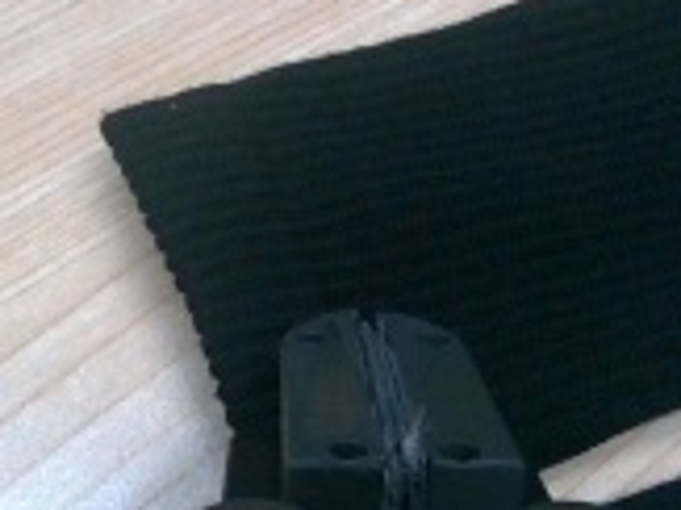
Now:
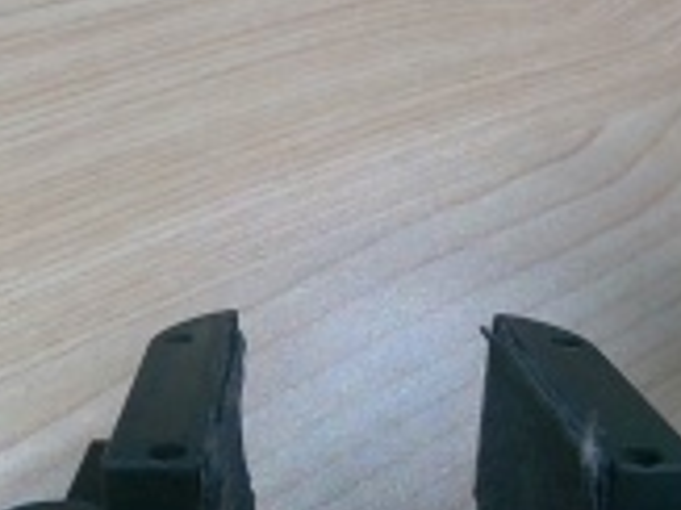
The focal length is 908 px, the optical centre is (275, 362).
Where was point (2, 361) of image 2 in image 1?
out of view
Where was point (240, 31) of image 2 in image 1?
out of view
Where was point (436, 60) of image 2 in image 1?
out of view
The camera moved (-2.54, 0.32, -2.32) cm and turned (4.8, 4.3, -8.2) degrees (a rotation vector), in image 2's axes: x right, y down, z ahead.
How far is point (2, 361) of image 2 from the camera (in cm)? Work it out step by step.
In image 1: out of view, so can't triangulate
Depth by eye ≈ 14.3 cm
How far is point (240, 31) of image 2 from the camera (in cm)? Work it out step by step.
In image 1: out of view, so can't triangulate
Depth by eye ≈ 19.3 cm
